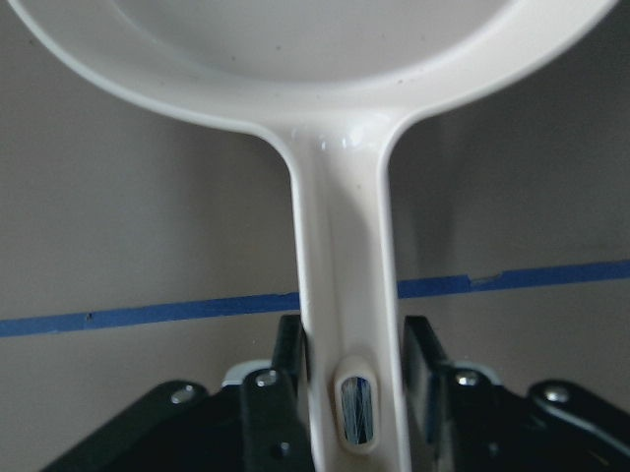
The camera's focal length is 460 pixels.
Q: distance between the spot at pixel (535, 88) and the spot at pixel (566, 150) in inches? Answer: 1.2 inches
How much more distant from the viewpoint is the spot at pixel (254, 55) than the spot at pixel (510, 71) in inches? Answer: 1.5 inches
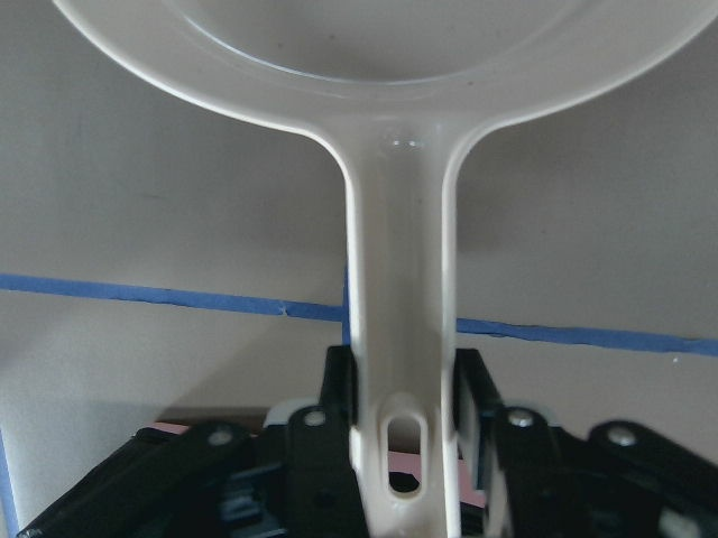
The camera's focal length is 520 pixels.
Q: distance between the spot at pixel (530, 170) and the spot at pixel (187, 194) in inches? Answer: 7.1 inches
